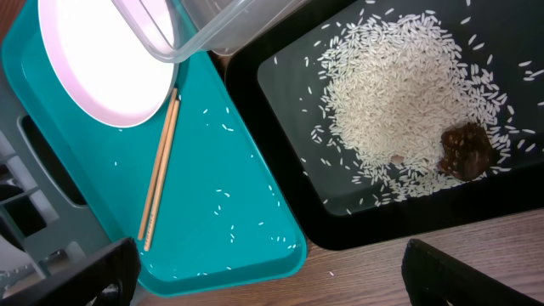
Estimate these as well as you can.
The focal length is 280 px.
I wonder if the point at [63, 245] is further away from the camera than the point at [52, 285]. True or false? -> true
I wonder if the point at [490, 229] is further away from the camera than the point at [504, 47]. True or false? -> true
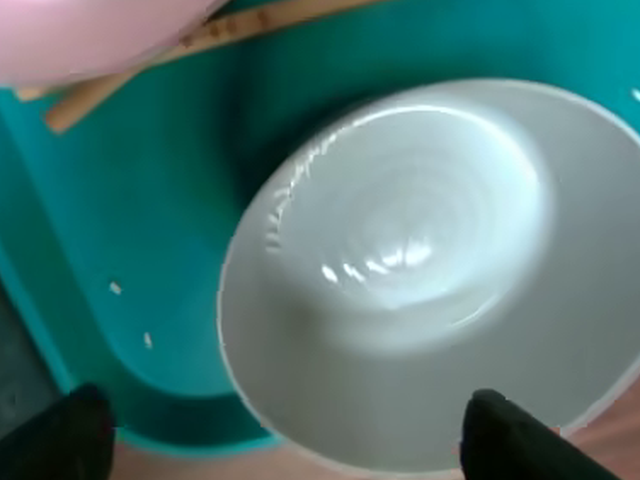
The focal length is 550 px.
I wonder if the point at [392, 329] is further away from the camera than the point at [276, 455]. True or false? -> false
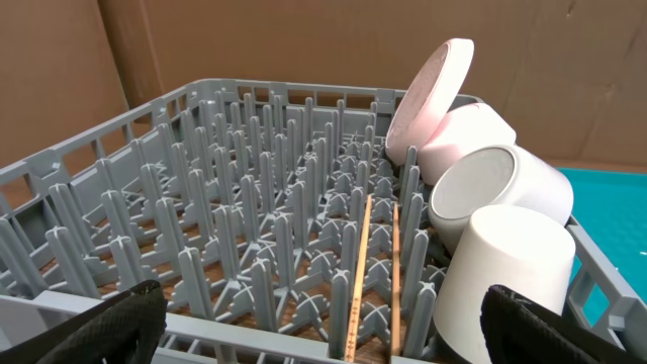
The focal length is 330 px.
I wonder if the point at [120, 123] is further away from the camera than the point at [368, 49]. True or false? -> false
